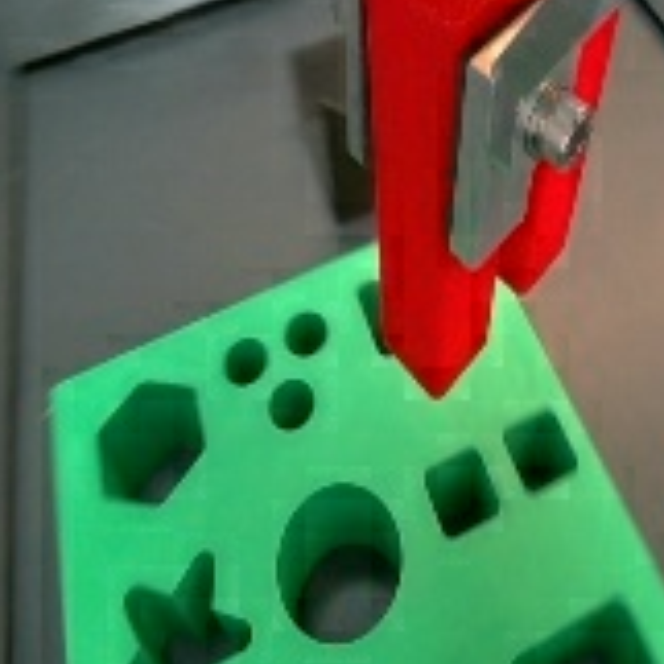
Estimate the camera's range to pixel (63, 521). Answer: 0.299 metres
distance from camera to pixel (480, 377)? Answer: 0.305 metres
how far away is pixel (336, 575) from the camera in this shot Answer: 0.320 metres
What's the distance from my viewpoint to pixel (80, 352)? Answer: 0.407 metres
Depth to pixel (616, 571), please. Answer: 0.255 metres
